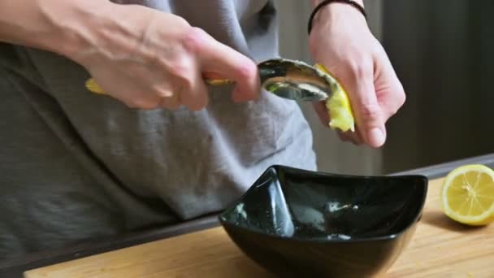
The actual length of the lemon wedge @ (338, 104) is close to 6.3 centimeters.
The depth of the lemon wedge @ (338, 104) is 87.1 centimeters.
